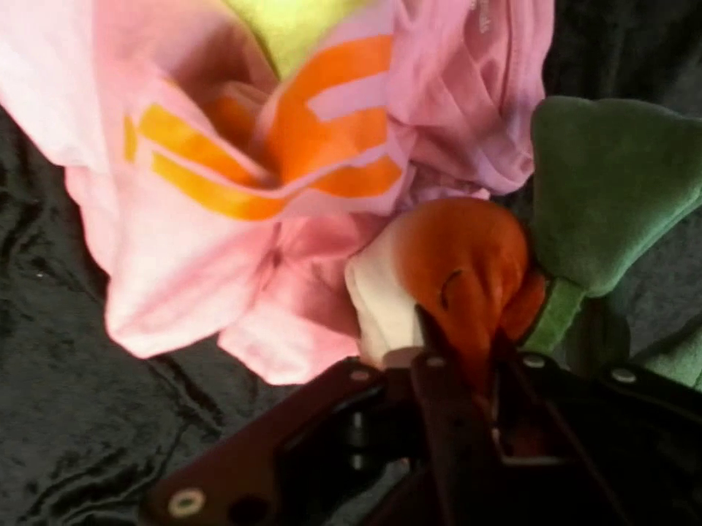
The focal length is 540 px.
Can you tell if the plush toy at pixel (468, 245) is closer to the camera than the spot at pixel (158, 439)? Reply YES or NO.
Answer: YES
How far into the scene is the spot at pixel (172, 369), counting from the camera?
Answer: about 36.7 centimetres
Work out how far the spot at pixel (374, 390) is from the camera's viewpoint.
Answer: about 11.7 centimetres
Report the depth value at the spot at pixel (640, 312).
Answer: about 34.8 centimetres
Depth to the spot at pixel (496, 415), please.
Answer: about 13.2 centimetres
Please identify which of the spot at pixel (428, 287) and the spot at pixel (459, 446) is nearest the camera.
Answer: the spot at pixel (459, 446)
